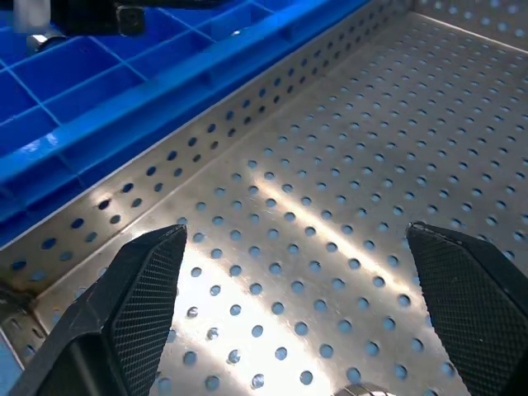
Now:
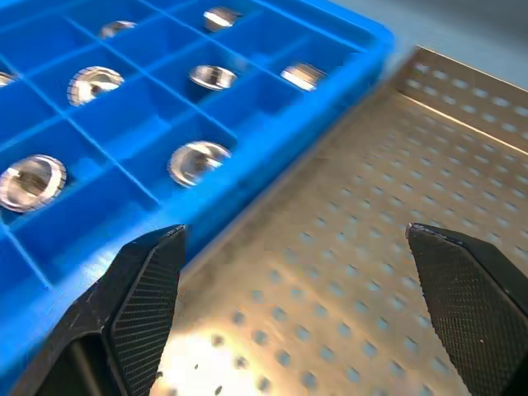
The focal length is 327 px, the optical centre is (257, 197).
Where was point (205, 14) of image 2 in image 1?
out of view
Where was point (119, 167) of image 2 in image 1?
[200, 33]
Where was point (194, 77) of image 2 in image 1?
out of view
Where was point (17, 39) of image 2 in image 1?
out of view
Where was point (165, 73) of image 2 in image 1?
out of view
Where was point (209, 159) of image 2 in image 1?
hidden
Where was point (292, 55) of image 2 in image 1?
out of view
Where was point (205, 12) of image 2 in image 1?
out of view
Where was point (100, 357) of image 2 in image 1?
on the gripper
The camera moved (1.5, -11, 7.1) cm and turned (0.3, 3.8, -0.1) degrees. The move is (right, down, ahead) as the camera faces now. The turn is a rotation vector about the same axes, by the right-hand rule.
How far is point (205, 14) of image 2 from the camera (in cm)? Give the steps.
Same point in image 1: out of view, so can't triangulate
Depth by eye: about 27.2 cm
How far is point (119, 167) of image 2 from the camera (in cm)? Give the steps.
Same point in image 1: (200, 33)
Lens distortion: small
Without the rotation = (200, 33) rotated by (-0.3, -3.8, 0.1) degrees = (178, 33)
Disparity in y = 33 - 167 = -134 px
Pixels from centre = 33 - 197 = -164 px
Depth = (focal length * move down - pixels from centre * move ahead) / disparity = (327 * (-11) - (-164) * 7.1) / (-134) = (-3597 - (-1164.4)) / (-134) = -2432.6 / (-134) = 18.2 cm
